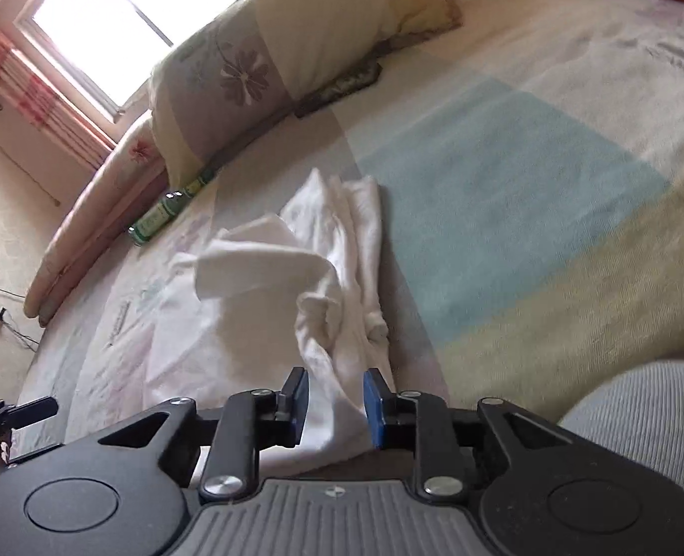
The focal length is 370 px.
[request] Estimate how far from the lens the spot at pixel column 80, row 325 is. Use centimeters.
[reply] 74.9 cm
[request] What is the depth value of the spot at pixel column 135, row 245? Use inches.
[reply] 31.7 in
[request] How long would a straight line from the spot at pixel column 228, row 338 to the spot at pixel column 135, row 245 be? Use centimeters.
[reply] 68.2 cm
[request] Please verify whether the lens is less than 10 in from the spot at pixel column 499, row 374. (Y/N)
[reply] Y
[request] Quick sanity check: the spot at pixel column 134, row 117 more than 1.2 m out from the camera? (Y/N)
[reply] Y
